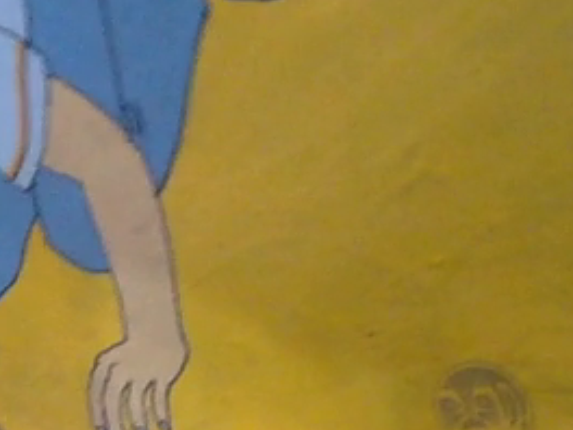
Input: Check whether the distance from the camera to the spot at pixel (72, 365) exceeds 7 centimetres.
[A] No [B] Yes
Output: [B]
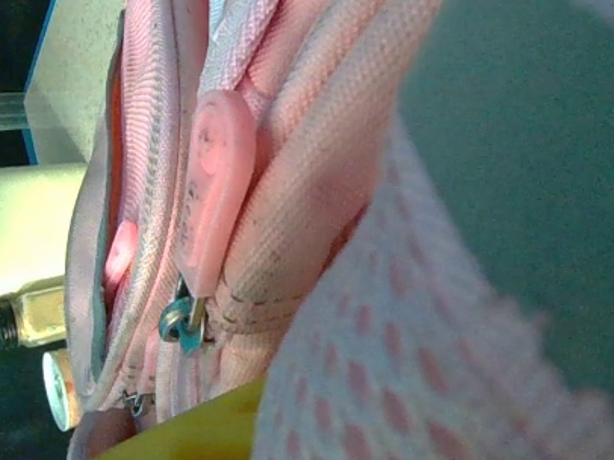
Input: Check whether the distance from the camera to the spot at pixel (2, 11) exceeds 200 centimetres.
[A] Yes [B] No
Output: [B]
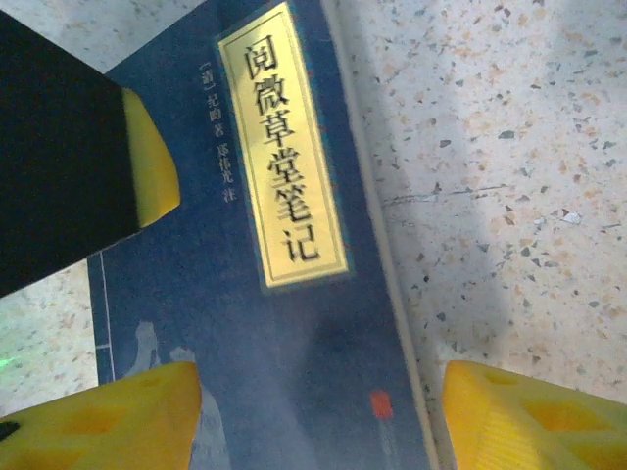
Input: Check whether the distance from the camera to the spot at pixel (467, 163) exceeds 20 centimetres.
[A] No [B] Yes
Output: [A]
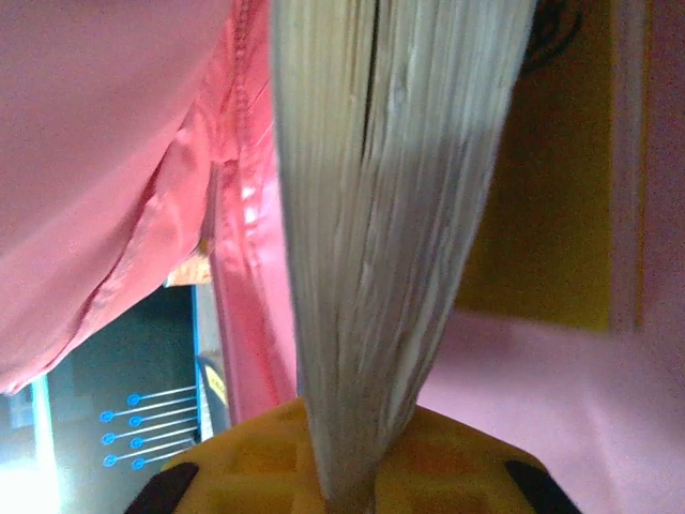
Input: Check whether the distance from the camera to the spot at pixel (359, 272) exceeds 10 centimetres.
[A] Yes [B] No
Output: [B]
